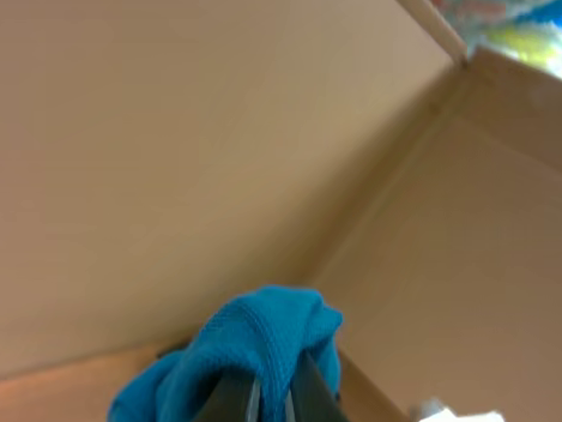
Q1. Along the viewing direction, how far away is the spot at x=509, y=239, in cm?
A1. 77.6cm

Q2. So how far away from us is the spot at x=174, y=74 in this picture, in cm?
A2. 44.8cm

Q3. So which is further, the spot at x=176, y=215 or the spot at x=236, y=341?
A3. the spot at x=176, y=215

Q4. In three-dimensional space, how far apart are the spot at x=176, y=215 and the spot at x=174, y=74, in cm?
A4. 21.9cm

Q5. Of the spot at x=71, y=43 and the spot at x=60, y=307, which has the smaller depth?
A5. the spot at x=71, y=43

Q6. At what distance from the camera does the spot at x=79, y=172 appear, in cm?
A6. 44.8cm

